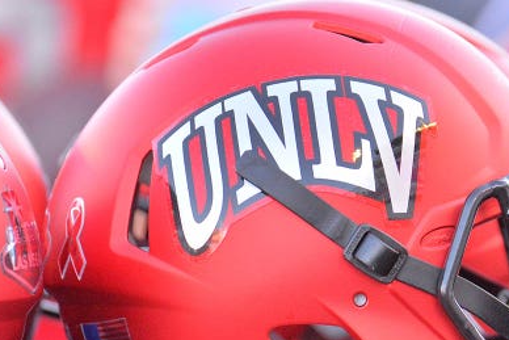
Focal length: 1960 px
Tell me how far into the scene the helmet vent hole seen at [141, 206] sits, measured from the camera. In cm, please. It's 101 cm away.
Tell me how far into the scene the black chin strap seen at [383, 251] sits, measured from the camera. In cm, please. It's 97 cm away.
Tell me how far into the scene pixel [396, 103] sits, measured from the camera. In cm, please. It's 99 cm away.
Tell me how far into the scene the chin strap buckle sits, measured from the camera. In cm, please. It's 97 cm away.
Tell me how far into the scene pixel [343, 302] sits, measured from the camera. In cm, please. It's 97 cm away.
